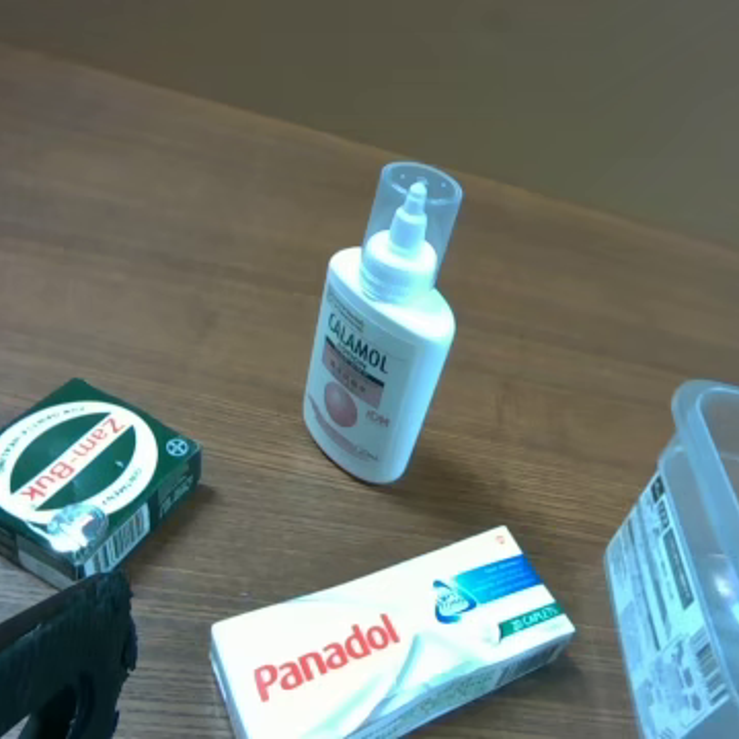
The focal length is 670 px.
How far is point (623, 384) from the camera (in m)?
0.425
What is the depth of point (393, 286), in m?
0.246
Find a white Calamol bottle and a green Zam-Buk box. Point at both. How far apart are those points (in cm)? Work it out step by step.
White Calamol bottle: pixel (382, 341), depth ≈ 25.3 cm
Green Zam-Buk box: pixel (62, 491), depth ≈ 23.0 cm
Gap in the image plane ≈ 12.1 cm
Depth gap = 25.3 − 23.0 = 2.3 cm
Distance = √(gap in the image plane² + depth gap²) = √(12.1² + 2.3²) = 12.3 cm
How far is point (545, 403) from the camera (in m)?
0.389
